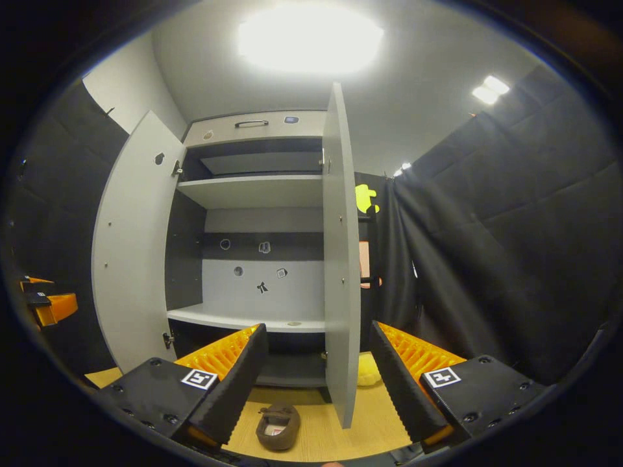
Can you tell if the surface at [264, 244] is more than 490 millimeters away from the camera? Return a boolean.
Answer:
True
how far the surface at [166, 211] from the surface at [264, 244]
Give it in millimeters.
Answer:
roughly 400 millimeters
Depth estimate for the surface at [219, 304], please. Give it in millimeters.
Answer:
Its depth is about 720 millimeters.
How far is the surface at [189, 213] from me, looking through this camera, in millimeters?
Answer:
Roughly 658 millimeters from the viewpoint.
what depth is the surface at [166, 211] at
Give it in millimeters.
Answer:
I'd say 508 millimeters.
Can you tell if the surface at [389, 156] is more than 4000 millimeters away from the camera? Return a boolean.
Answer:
False
